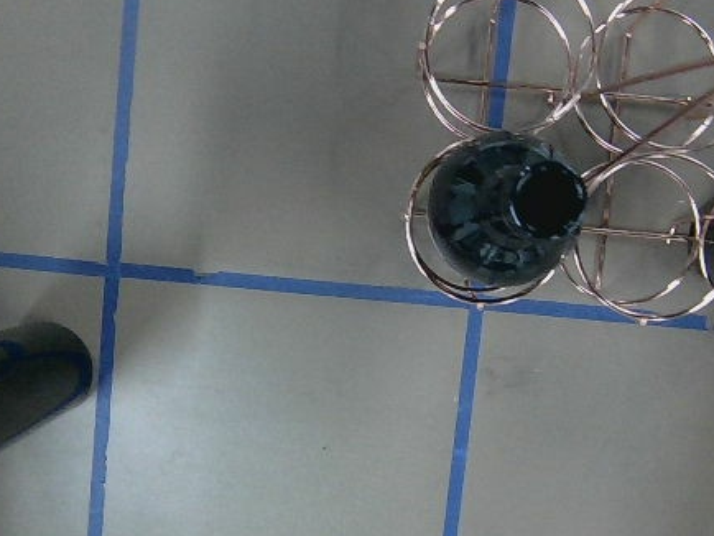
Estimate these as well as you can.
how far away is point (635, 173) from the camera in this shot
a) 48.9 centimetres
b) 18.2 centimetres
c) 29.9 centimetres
a
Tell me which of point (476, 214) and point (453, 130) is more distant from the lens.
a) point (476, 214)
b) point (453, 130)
b
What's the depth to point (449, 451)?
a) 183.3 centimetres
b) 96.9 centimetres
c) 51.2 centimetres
c
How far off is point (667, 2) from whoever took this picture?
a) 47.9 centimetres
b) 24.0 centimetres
a
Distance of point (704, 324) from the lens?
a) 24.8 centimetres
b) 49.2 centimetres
b
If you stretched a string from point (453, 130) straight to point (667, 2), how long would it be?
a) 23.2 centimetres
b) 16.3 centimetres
b
